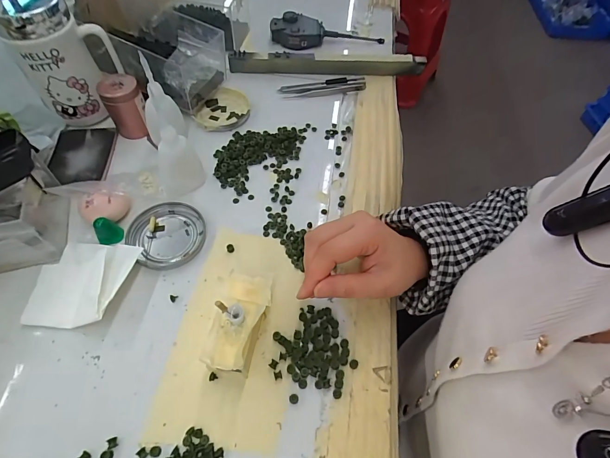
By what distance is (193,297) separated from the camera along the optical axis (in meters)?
0.33

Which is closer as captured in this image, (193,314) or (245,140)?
(193,314)

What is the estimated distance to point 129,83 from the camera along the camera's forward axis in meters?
0.40

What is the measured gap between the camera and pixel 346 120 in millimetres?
478

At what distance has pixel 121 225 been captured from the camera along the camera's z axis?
0.37 meters

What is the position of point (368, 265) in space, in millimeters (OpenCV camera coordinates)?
(54, 31, 288)

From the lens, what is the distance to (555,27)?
2160mm

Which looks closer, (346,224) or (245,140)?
(346,224)

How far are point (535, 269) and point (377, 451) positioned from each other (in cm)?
18.2

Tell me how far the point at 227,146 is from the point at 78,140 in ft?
0.61

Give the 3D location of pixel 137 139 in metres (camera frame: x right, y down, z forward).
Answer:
(-0.217, -0.117, 0.442)

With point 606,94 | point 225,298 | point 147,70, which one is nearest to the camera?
point 225,298

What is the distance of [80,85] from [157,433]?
1.277 ft

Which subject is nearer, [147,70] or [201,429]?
[201,429]

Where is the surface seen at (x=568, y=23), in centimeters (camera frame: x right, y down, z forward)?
(164.1, -127.9, 212.4)

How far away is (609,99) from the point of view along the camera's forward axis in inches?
61.80

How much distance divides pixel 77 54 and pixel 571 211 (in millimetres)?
500

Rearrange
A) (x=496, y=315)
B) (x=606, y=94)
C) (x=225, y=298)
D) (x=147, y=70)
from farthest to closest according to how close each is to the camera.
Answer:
1. (x=606, y=94)
2. (x=147, y=70)
3. (x=225, y=298)
4. (x=496, y=315)

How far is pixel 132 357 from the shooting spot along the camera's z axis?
0.30 meters

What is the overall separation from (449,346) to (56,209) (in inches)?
16.01

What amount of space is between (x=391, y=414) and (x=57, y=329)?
0.30 m

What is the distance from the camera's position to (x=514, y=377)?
201mm

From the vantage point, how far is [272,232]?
37.2 centimetres
